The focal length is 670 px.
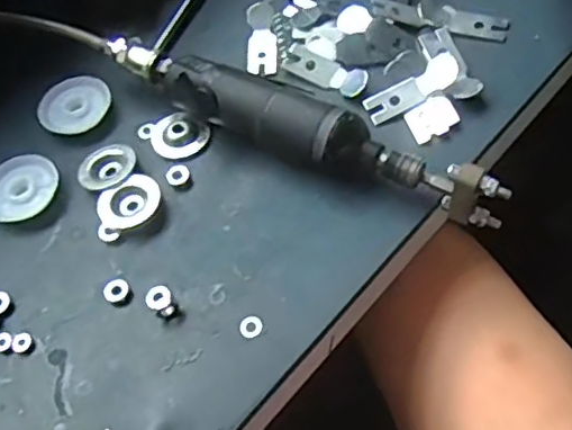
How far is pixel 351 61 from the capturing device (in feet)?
1.512

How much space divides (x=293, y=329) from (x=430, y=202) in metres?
0.112

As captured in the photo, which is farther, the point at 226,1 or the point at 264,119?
the point at 226,1

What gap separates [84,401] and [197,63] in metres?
0.218

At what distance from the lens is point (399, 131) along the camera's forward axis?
43.2 cm

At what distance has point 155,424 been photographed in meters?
0.355

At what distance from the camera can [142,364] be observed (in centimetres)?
37.4

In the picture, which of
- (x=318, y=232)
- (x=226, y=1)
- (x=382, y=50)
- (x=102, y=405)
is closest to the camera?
(x=102, y=405)

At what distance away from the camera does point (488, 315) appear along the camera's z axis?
16.40 inches

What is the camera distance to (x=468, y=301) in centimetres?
42.0

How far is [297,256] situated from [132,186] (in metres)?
0.116

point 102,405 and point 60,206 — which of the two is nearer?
point 102,405

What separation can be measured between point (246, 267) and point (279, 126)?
0.285ft

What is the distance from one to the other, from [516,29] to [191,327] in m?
0.303

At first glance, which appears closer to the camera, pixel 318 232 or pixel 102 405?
pixel 102 405

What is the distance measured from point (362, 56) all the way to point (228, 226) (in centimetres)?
15.1

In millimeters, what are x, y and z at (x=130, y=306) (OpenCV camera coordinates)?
(-90, 53, 393)

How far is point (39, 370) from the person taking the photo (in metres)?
0.381

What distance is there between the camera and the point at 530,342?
0.413 metres

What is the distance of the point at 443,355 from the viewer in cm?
41.2

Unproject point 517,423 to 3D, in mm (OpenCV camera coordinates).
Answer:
(136, 122, 391)

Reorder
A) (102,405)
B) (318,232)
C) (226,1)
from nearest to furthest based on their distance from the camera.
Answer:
(102,405) → (318,232) → (226,1)

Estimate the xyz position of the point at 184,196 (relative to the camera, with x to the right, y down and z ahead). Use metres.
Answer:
(-0.064, -0.012, 0.432)
